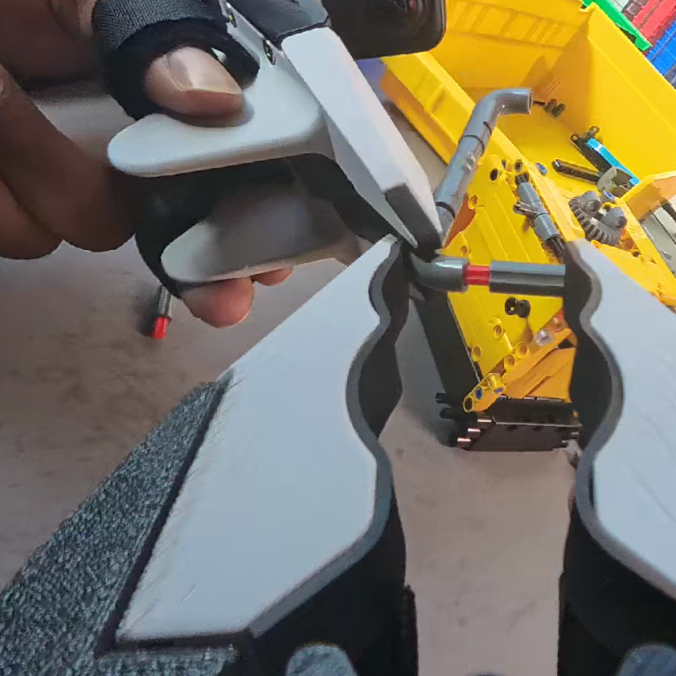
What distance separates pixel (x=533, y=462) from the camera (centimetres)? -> 30.9 centimetres.
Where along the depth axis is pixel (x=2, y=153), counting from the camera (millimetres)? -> 189 millimetres.
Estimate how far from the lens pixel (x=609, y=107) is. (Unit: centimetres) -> 60.9 centimetres.
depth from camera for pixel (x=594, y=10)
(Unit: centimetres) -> 59.9 centimetres.
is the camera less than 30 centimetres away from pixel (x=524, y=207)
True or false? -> True.
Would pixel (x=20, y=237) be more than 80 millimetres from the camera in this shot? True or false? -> True.
